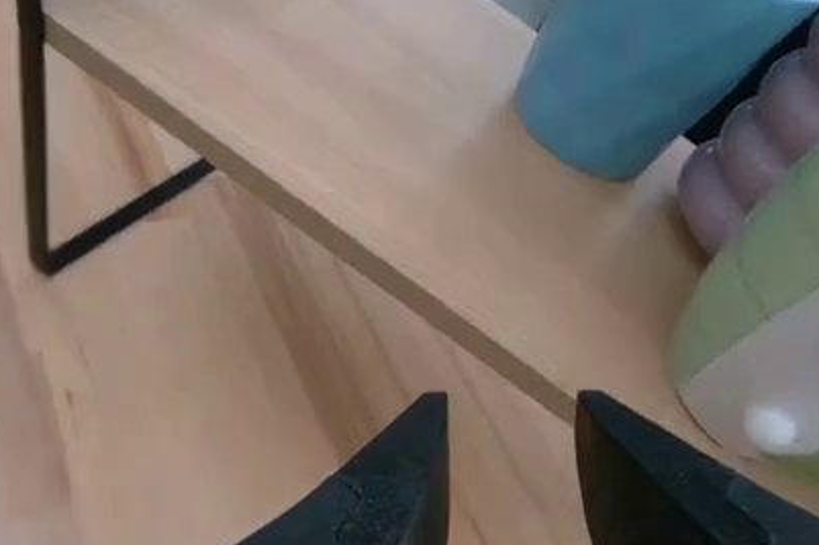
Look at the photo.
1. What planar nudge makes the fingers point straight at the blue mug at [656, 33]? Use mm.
61 millimeters right, 63 millimeters up
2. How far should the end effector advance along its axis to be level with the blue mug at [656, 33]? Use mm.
Approximately 161 millimeters
